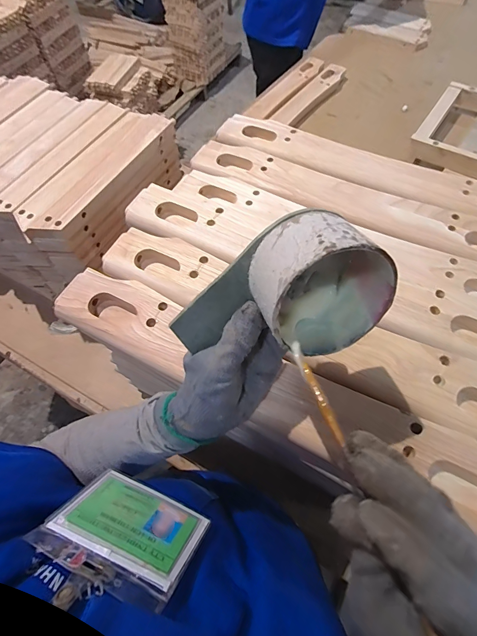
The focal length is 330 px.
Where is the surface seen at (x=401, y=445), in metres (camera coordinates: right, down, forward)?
(0.141, 0.110, 0.289)

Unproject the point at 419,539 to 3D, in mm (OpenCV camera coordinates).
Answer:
(71, 88, 132)

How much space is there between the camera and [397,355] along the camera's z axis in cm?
32.8

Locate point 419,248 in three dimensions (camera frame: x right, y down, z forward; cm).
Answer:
(22.7, -8.7, 42.1)

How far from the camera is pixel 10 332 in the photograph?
0.702 m

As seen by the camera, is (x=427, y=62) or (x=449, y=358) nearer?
(x=449, y=358)

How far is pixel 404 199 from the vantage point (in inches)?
18.13

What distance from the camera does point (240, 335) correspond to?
236mm

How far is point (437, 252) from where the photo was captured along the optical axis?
0.417 meters

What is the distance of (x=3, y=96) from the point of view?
0.614 m

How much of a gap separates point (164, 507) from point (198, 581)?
5.6cm

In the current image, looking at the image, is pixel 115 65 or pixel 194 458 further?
pixel 115 65

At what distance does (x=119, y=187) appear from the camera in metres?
0.516

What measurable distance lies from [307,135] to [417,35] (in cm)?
101.2

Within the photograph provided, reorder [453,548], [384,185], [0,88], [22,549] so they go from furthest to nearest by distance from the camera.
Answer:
[0,88], [384,185], [22,549], [453,548]

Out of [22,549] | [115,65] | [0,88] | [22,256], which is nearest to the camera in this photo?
[22,549]

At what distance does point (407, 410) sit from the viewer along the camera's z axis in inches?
11.88

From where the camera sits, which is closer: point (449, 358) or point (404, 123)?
point (449, 358)

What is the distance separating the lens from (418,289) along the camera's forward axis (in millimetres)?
361

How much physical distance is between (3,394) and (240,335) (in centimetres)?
160.9

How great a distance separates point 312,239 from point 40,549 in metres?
0.252

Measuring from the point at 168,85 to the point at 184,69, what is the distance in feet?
0.521

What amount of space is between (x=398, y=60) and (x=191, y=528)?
1435mm
